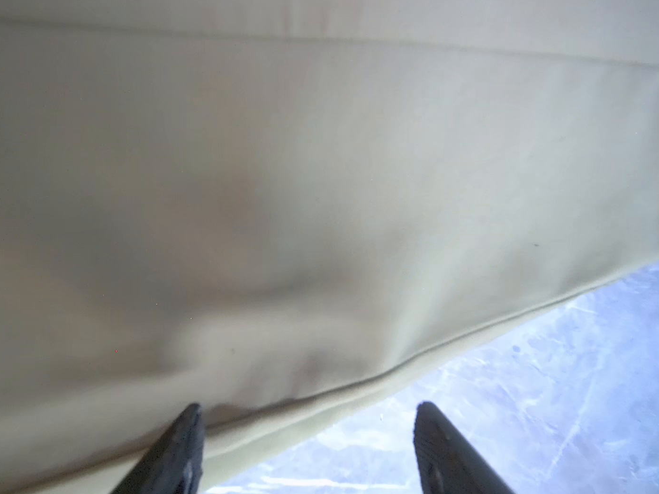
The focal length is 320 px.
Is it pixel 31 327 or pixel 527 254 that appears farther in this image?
pixel 527 254

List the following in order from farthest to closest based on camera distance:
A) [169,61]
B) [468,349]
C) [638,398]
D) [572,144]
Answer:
[638,398] > [468,349] > [572,144] > [169,61]

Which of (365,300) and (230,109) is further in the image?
(365,300)

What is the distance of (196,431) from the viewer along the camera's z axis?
3.35 inches

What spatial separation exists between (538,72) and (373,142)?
0.076 metres

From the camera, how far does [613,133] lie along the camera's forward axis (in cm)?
15.5

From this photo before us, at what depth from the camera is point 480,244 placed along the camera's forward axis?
146 millimetres

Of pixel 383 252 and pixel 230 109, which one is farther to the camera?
pixel 383 252

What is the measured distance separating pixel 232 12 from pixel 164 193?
2.12 inches

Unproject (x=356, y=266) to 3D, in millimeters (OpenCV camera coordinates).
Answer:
(10, 7, 129)

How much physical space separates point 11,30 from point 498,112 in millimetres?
155

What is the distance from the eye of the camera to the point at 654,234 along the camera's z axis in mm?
199

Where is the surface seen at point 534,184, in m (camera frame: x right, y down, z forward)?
(0.090, -0.026, 0.145)

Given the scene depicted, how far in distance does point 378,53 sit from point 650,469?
0.400 meters

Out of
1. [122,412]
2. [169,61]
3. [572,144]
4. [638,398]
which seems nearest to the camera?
[169,61]

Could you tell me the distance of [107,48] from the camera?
8.1 centimetres

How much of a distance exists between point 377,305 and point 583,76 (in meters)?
0.126

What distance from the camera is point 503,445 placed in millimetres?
204

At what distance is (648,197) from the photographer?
0.604 feet

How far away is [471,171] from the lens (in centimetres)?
13.2

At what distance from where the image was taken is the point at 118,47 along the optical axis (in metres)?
0.082

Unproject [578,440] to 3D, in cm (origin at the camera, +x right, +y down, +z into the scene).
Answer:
(17.3, 12.6, 23.6)

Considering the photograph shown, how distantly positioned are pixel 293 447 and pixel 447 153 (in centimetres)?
13.4
